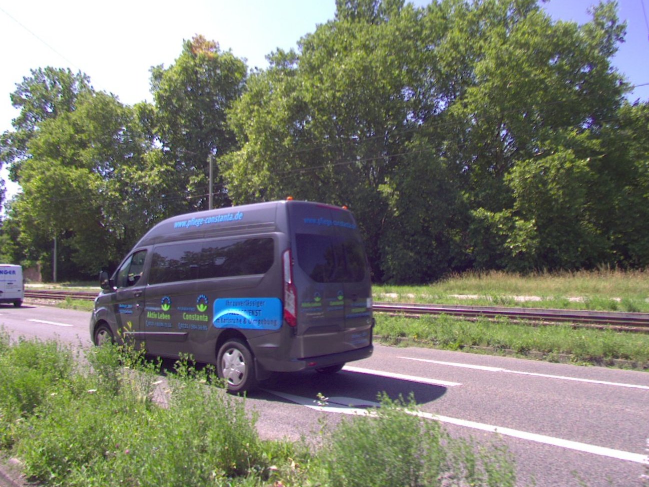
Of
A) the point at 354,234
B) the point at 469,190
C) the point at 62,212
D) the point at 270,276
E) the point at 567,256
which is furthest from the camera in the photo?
the point at 62,212

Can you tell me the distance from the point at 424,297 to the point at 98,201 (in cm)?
4637

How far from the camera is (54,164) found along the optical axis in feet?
155

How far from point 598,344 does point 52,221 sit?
58.0 m

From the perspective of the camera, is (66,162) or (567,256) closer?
(567,256)

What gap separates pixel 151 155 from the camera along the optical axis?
4844 centimetres

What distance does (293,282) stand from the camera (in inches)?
215

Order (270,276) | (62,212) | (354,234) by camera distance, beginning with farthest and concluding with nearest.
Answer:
(62,212)
(270,276)
(354,234)

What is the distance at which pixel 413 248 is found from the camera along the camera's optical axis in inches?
222

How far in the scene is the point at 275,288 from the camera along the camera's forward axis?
222 inches

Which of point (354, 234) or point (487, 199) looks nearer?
point (354, 234)

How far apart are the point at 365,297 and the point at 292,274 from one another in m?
0.89

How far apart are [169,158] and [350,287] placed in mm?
52218

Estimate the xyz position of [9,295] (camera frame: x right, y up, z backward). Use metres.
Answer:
(-13.64, -2.21, -21.23)

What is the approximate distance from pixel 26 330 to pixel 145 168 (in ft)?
122

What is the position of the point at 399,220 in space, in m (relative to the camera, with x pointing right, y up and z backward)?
(0.84, 0.25, -5.63)

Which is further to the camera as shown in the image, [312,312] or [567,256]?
[567,256]

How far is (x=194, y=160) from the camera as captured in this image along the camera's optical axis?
166ft

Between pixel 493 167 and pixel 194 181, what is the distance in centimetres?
2809

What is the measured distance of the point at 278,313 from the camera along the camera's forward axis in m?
5.57

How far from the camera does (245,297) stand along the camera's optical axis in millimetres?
5913

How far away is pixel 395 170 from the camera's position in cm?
4049

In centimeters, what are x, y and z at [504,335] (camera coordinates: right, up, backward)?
(364, -183, -1019)
